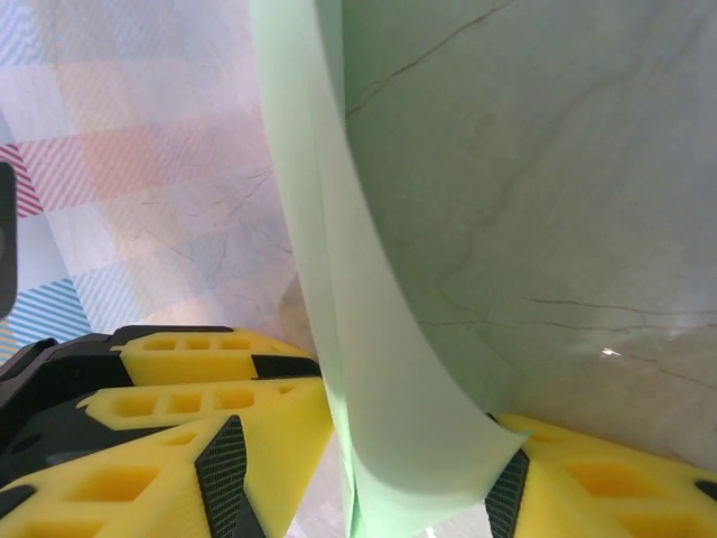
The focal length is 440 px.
From the gripper's perspective, how far above or below its aim is the thin pale-green paper sheet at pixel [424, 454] in meters? Answer: Down 0.008 m.
If you want to line up with the thin pale-green paper sheet, is it a left or a right move? Answer: Right.
Along the viewing direction, how far away is the thin pale-green paper sheet in meters? Answer: 0.098 m.
